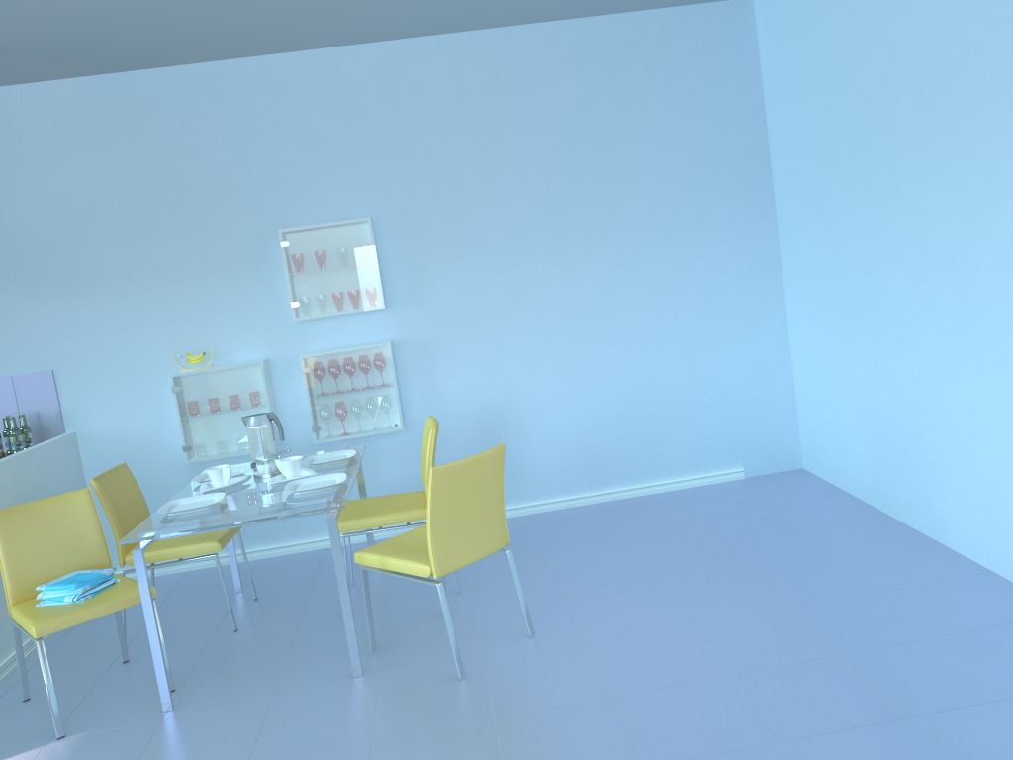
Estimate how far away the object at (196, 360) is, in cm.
435.5
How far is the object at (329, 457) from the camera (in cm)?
373.0
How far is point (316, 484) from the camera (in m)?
3.227
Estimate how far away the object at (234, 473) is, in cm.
369.9
